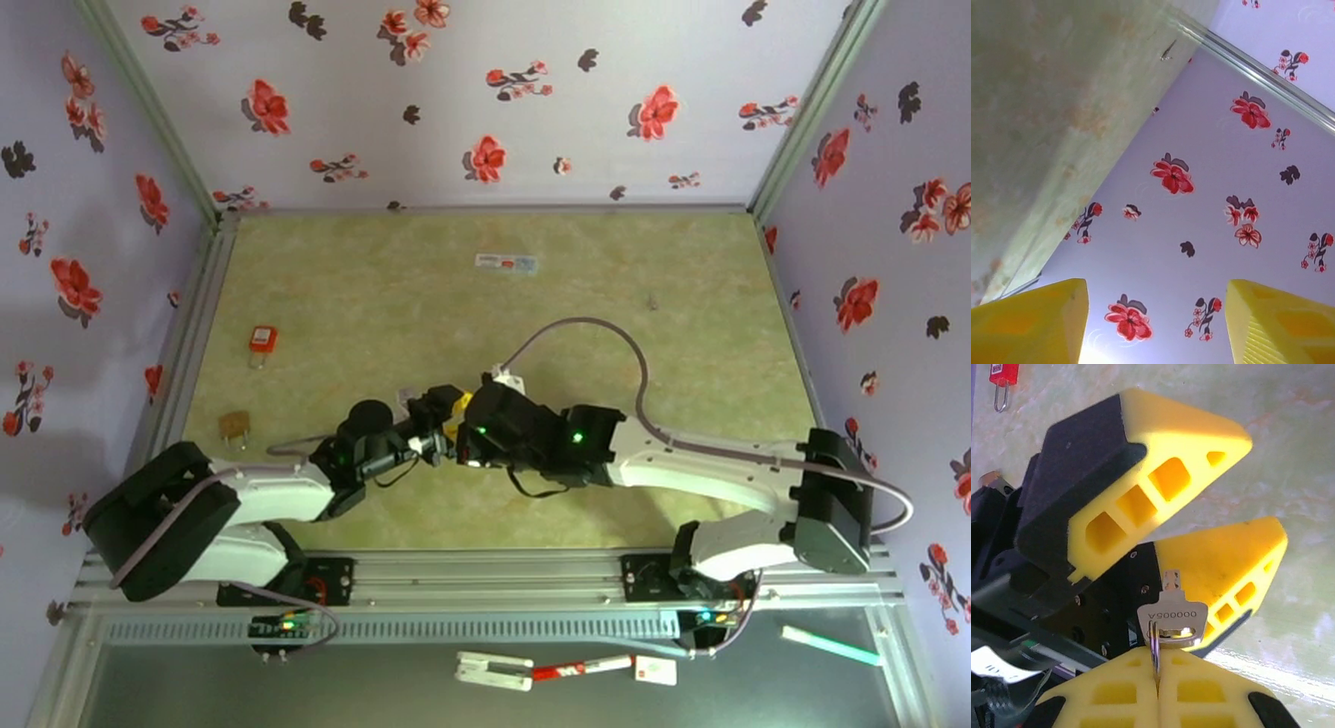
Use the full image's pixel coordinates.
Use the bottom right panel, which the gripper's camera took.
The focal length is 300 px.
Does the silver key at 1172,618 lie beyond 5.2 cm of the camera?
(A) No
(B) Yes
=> B
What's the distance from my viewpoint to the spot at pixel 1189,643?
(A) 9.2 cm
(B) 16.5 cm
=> A
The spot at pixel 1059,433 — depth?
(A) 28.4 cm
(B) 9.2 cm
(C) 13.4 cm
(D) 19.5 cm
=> B
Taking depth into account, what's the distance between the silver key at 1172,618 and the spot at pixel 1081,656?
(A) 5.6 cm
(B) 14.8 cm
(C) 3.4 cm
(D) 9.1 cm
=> C
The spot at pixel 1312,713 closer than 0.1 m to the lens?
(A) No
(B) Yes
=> A
